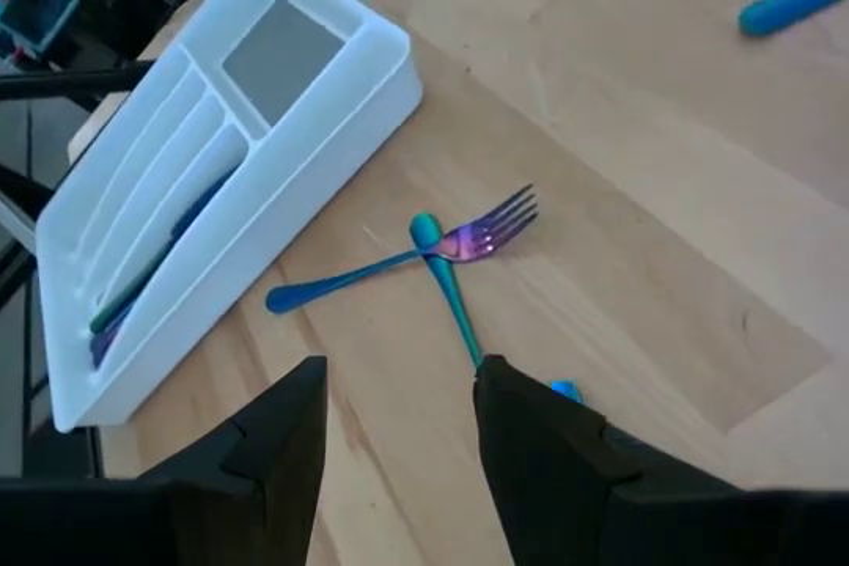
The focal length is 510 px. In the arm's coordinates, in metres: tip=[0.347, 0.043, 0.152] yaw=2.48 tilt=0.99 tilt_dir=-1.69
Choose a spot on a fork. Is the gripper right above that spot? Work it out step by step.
Fork: at (453, 244)
Spot straight below the gripper: (599, 448)
Error right in the picture: about -0.056 m
Error up in the picture: about 0.117 m
Picture right, in the arm's axes = (cos(yaw), sin(yaw)) = (cos(2.48), sin(2.48)) = (-0.789, 0.614)
Picture up, in the arm's axes = (-sin(yaw), cos(yaw)) = (-0.614, -0.789)
Move = error right * picture right + error up * picture up = -0.056 * (-0.789, 0.614) + 0.117 * (-0.614, -0.789) = (-0.028, -0.127) m
New position = tip + move = (0.347, 0.043) + (-0.028, -0.127) = (0.319, -0.084) m
Length of the move = sqrt((-0.028)^2 + (-0.127)^2) = 0.130 m
Lined up (within 0.02 m)? 0.130 >= 0.02, so no
